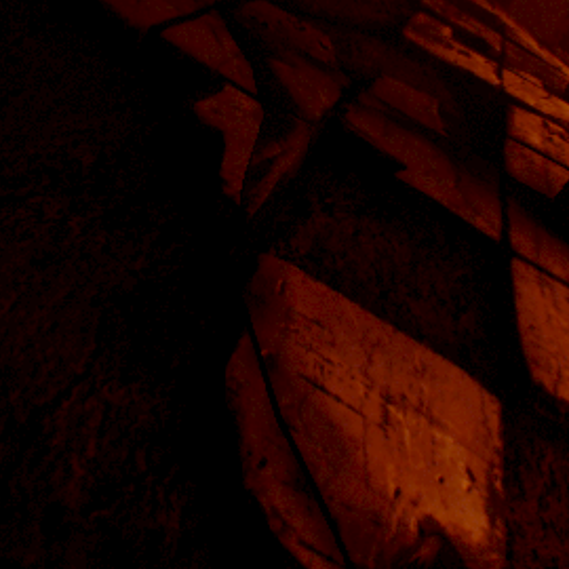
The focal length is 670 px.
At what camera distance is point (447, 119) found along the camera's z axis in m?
2.69

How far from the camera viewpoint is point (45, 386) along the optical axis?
96 centimetres

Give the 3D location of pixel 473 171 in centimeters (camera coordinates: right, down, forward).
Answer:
(58, -36, 205)

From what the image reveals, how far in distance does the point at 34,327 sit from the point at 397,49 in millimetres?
2570

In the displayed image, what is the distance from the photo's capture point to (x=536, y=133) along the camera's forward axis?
9.18 feet

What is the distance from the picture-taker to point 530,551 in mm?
1158

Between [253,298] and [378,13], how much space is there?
271cm

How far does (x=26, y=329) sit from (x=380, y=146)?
3.78 ft

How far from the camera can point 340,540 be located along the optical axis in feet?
2.95

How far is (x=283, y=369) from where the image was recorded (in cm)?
105

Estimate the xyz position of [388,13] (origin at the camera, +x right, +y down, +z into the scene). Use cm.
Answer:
(56, -147, 345)

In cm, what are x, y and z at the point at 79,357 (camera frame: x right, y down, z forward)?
(-30, 10, 102)

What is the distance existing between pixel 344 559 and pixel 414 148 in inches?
52.7

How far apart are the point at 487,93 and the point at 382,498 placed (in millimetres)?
2596

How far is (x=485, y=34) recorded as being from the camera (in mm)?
3788

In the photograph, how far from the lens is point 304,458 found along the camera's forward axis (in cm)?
95

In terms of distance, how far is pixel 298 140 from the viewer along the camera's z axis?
1.61 metres
